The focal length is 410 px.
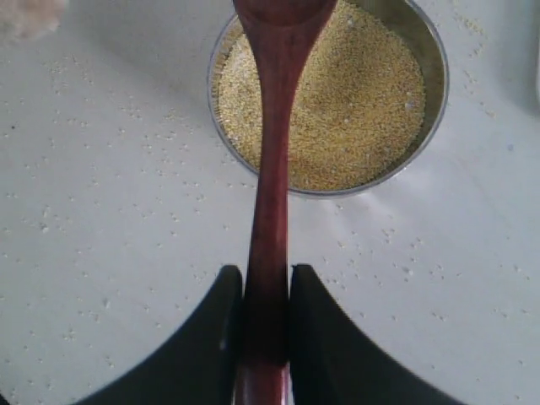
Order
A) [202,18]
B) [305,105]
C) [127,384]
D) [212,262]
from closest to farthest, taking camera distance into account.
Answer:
[127,384] < [305,105] < [212,262] < [202,18]

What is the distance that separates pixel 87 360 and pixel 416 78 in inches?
11.15

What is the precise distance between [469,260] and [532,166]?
0.078m

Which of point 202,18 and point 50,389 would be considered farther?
point 202,18

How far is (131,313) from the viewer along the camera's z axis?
0.288 meters

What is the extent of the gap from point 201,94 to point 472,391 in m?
0.271

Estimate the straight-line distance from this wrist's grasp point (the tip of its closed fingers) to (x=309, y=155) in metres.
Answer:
0.142

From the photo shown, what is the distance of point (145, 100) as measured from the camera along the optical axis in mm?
319

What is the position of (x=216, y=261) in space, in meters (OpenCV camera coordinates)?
(-0.036, 0.054, 0.289)

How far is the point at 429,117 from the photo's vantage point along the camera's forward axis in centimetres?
24.1

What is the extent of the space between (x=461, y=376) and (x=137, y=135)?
27.4 cm

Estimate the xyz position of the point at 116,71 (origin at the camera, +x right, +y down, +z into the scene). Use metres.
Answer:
(-0.118, -0.089, 0.326)

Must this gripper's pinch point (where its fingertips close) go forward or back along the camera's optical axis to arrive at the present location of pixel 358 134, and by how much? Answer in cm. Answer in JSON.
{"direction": "forward", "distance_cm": 13.6}

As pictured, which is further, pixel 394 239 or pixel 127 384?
pixel 394 239

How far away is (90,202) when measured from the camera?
0.306m

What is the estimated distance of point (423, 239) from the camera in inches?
11.04

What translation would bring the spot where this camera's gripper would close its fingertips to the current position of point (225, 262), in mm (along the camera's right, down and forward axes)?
(-29, 22, 169)

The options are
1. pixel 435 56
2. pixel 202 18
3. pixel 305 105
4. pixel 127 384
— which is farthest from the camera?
pixel 202 18

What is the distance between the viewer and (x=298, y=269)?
113 mm

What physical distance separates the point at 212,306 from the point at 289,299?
0.023 meters

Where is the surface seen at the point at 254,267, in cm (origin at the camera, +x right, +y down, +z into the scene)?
(-0.3, 2.0, 10.4)

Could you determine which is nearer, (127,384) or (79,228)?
(127,384)

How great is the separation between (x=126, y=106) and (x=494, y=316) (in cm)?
29.5

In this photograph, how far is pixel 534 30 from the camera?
303mm

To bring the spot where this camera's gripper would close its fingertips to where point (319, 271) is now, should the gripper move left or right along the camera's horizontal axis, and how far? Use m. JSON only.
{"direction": "right", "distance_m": 0.035}

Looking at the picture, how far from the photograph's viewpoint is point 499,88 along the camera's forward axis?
0.297m

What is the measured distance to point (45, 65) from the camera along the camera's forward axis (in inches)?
13.09
